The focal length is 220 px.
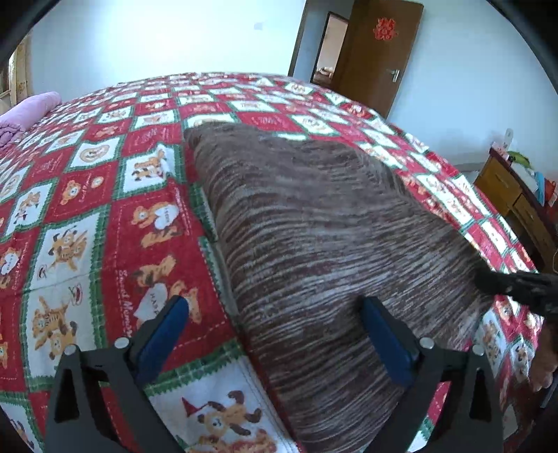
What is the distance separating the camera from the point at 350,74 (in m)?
1.854

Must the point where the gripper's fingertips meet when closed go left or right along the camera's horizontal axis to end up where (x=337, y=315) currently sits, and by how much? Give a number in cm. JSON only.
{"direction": "right", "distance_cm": 3.3}

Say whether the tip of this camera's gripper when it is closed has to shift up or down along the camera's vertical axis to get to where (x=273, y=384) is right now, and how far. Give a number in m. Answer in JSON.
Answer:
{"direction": "down", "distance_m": 0.033}

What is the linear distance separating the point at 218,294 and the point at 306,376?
0.072m

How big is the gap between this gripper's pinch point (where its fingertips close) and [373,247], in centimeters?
7.4

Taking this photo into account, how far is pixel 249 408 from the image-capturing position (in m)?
0.082

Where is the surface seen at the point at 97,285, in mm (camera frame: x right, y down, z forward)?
(-122, 34, 110)

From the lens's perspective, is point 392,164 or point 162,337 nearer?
point 162,337

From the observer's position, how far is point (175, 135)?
259mm

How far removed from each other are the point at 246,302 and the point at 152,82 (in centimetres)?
96.8

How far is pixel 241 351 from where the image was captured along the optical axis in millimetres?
105

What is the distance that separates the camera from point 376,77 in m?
1.586

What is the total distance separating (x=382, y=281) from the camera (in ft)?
0.387

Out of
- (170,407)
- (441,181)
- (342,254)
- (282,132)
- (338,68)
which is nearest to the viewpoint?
(170,407)

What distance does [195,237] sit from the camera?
15.3 cm

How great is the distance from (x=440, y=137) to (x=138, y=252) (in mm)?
2211

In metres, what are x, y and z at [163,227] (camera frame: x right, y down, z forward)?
(-0.087, -0.008, 0.154)

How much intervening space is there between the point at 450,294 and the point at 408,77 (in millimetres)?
2352

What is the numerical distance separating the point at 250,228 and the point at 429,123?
7.224 ft

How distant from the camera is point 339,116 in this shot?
47.1cm

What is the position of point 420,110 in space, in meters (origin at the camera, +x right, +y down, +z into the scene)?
(1.409, -1.206, 1.398)

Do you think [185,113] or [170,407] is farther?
[185,113]

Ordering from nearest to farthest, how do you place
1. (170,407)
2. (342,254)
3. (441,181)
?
1. (170,407)
2. (342,254)
3. (441,181)

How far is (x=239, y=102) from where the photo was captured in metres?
0.386

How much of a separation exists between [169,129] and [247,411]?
34.9 centimetres

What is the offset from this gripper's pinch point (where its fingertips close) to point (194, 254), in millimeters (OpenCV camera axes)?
(-54, -23, 12)

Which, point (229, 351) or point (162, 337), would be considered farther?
point (229, 351)
